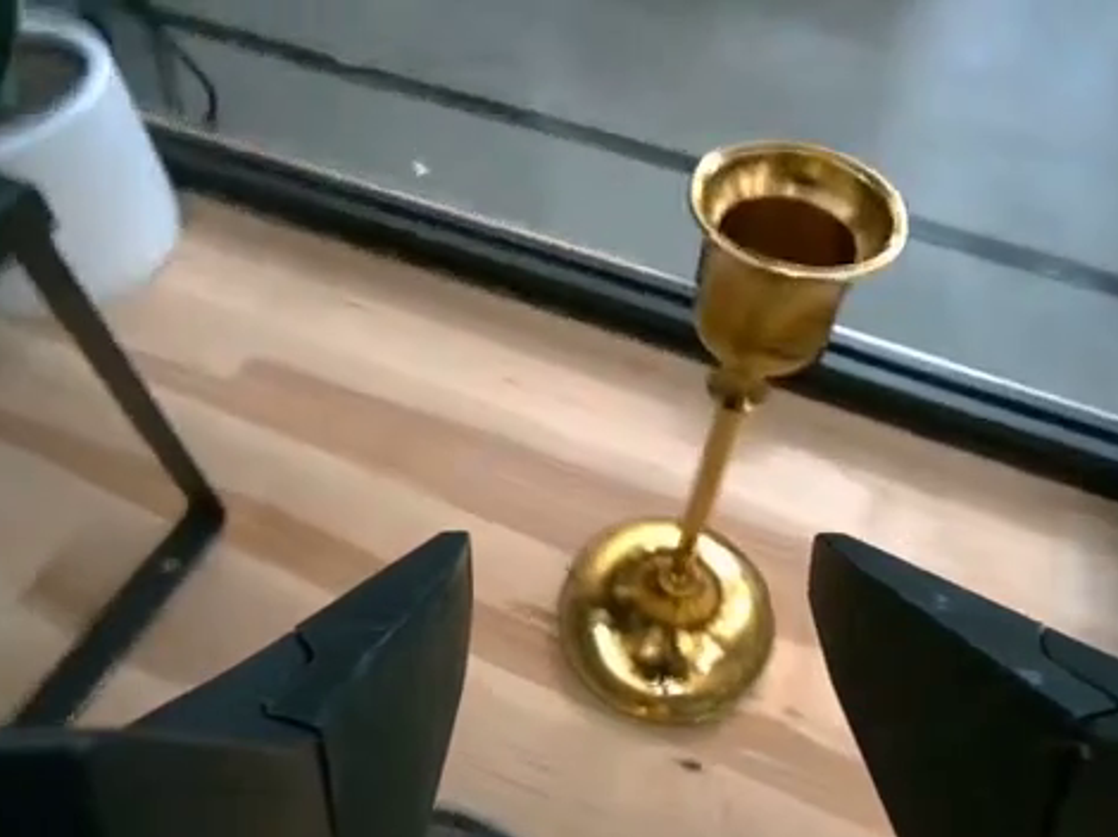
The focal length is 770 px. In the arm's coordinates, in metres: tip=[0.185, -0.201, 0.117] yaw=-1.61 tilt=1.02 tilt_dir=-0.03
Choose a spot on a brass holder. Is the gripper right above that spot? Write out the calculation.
Brass holder: pixel (667, 614)
Spot straight below the gripper: (628, 787)
Offset right in the image ≈ 0.012 m
Offset up in the image ≈ 0.043 m
Image right, in the arm's axes = (cos(yaw), sin(yaw)) = (cos(-1.61), sin(-1.61)) = (-0.039, -0.999)
Image up, in the arm's axes = (-sin(yaw), cos(yaw)) = (0.999, -0.039)
Move = offset right * image right + offset up * image up = 0.012 * (-0.039, -0.999) + 0.043 * (0.999, -0.039) = (0.042, -0.014) m
Goal = tip + move = (0.185, -0.201) + (0.042, -0.014) = (0.227, -0.215) m
Distance to move = sqrt(0.042^2 + (-0.014)^2) = 0.044 m
Lined up (within 0.02 m)? 0.044 >= 0.02, so no
